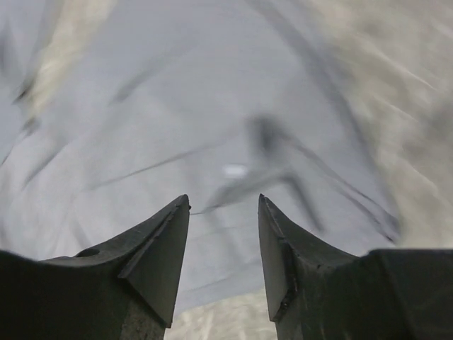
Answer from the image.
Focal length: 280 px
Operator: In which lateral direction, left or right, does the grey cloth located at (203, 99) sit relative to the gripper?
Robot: left
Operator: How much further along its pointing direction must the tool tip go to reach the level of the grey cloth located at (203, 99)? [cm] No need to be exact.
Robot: approximately 14cm
